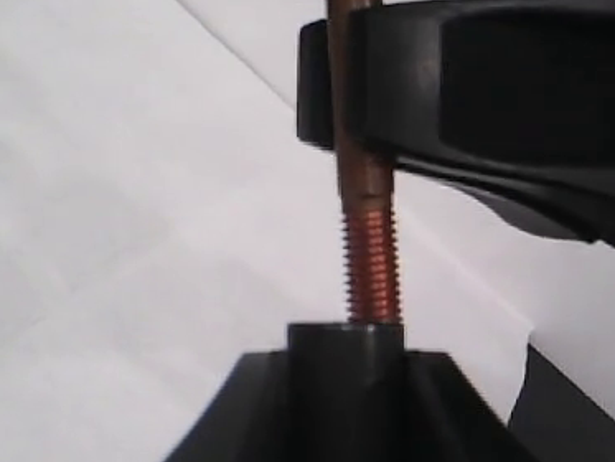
**Distance from camera to the spot at pixel (317, 405): does it exceed 0.06 metres?**
Yep

**the depth at the spot at pixel (533, 350)? (in m) A rough figure will do.**
0.77

**The spot at pixel (249, 410) is how far from the camera? (in m) A rough figure will do.**
0.10

**am i right that the spot at pixel (7, 410) is further from camera than the spot at pixel (230, 254)**
Nope

**How far away from the viewer does the spot at pixel (15, 418) sit? (in m) A rough figure will do.**
0.42

**i need the depth for the spot at pixel (230, 355)
(in m) A rough figure will do.**
0.54

